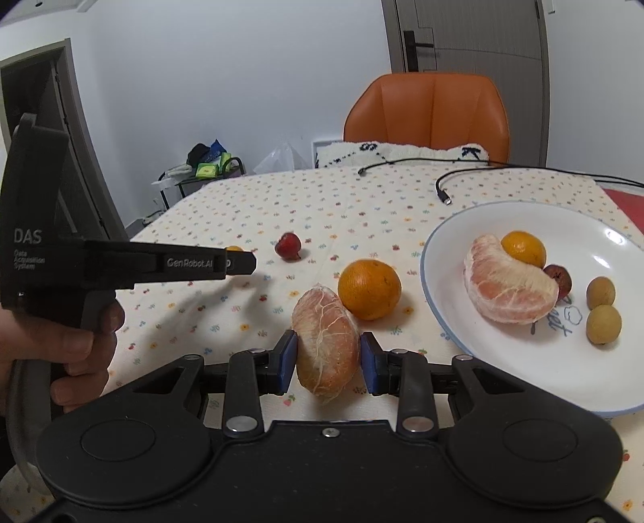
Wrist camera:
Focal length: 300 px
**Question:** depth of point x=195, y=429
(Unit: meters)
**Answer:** 0.051 meters

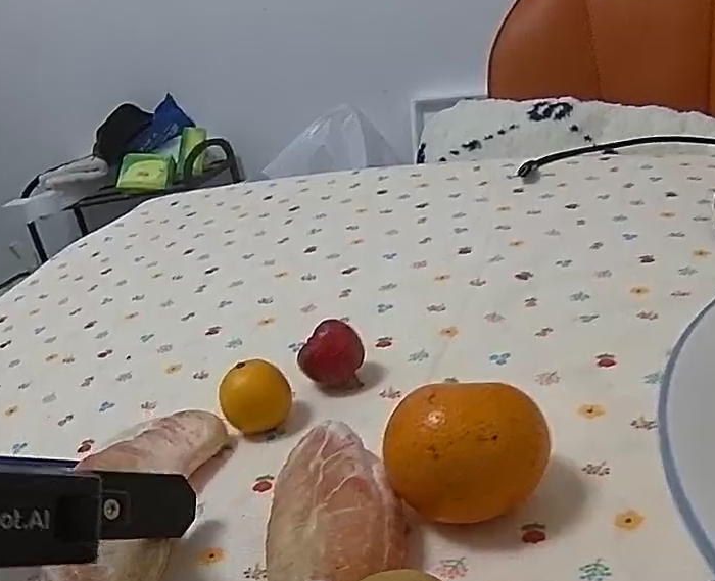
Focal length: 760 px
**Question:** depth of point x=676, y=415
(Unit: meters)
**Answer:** 0.163 meters

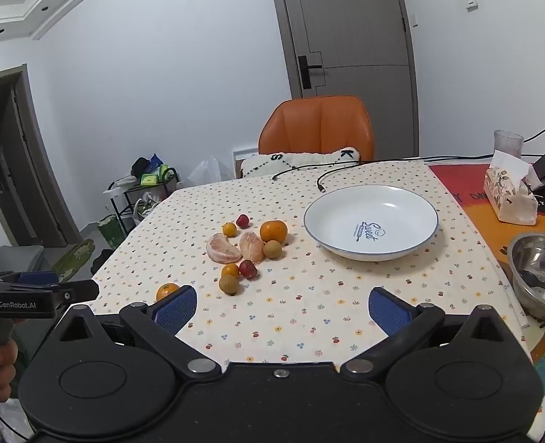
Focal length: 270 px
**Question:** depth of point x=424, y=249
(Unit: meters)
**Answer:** 0.344 meters

